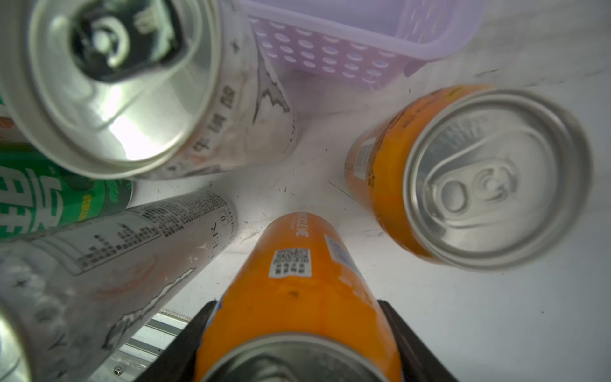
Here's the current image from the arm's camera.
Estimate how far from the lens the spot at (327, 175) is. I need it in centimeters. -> 18.5
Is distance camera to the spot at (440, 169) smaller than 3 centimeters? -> no
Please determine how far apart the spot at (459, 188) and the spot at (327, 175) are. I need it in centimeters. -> 11.8
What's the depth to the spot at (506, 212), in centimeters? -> 7.2
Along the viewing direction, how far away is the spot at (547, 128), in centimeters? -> 7.0
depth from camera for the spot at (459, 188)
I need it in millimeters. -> 71
